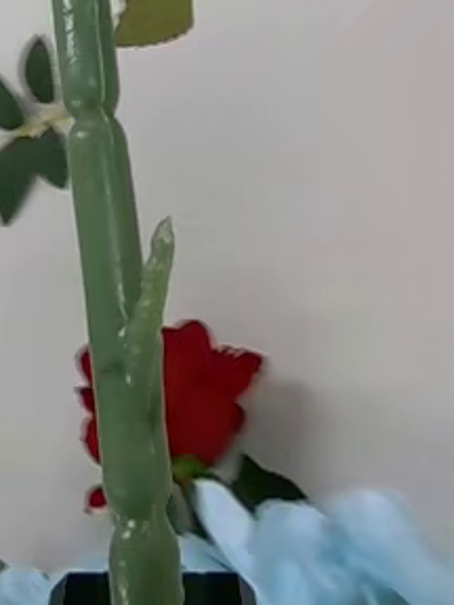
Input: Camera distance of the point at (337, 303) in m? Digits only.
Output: 0.384
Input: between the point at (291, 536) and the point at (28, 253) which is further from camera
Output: point at (28, 253)
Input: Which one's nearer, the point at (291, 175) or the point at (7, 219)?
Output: point at (291, 175)
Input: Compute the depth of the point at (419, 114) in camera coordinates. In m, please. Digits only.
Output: 0.379
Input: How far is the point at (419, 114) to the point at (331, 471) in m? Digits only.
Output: 0.163
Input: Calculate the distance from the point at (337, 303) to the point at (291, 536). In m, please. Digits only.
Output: 0.114
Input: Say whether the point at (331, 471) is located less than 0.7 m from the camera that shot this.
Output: Yep
